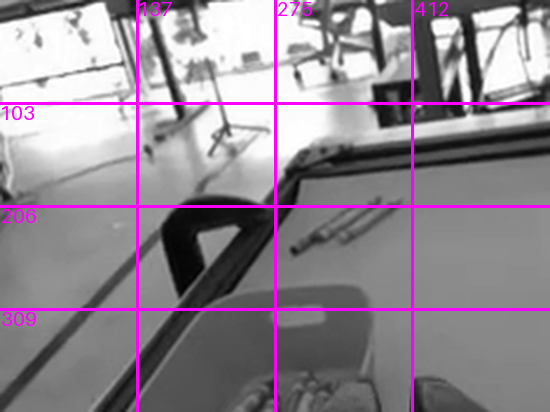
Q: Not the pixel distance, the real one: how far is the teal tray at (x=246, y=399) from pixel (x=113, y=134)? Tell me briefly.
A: Just about 439 cm.
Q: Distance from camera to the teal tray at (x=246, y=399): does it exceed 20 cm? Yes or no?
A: yes
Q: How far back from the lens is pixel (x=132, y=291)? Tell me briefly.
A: Roughly 273 cm.
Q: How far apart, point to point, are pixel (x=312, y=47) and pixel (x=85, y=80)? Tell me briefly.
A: Roughly 140 cm in a straight line.
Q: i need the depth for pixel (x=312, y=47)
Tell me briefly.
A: About 442 cm.
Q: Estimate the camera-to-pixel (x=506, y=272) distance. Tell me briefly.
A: About 52 cm.
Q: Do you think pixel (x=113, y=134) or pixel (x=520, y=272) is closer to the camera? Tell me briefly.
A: That would be pixel (x=520, y=272).
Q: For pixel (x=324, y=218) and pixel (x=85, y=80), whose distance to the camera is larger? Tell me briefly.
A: Probably pixel (x=85, y=80).
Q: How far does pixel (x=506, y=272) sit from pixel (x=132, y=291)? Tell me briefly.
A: Best guess: 232 cm.
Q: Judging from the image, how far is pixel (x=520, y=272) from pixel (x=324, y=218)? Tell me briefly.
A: Somewhere around 21 cm.
